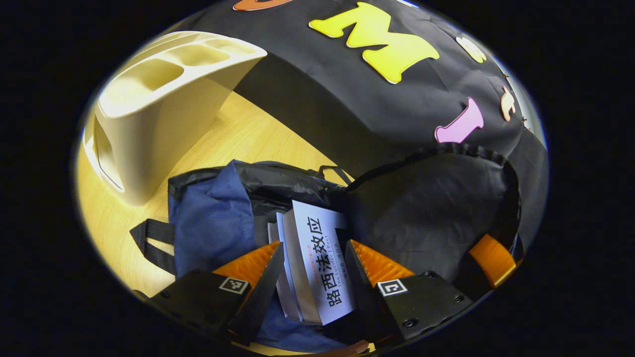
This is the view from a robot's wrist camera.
For pixel [296, 132] and pixel [362, 113], whose distance to the camera is larger?

pixel [296, 132]

Need the camera-distance difference: pixel [415, 117] minus pixel [221, 176]. Don't use digits.

twenty-two centimetres

pixel [314, 99] or pixel [196, 207] nearer to camera

pixel [196, 207]

Camera distance of pixel [190, 232]? Don't use digits.

eleven centimetres

How far do you reckon pixel [314, 99] is from pixel [196, 207]? Don't use digits.

forty centimetres

Please determine how far apart pixel [415, 117] and pixel [221, 176] are. Don't use digits.

fifty-one centimetres

